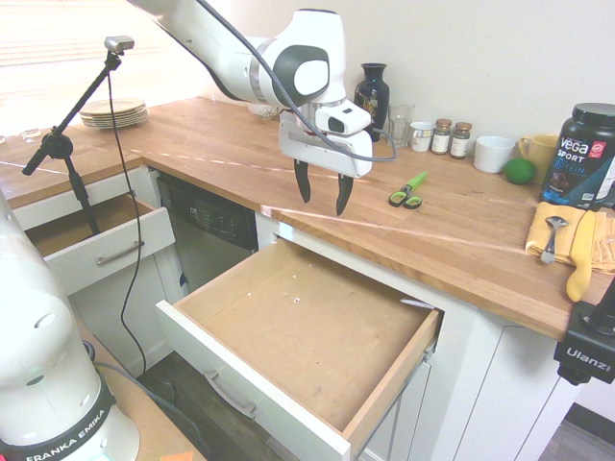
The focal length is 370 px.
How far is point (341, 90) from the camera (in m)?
0.615
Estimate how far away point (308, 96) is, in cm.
54.2
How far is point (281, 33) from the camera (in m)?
0.534
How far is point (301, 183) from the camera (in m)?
0.760
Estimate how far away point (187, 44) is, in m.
0.518
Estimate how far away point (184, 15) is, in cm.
48.2
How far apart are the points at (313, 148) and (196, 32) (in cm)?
26.5
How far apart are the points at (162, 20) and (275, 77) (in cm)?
15.0
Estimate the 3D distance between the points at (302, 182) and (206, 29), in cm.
32.6
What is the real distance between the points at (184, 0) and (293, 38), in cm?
16.5
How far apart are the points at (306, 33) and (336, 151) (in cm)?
19.2
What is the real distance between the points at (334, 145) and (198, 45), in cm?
26.1
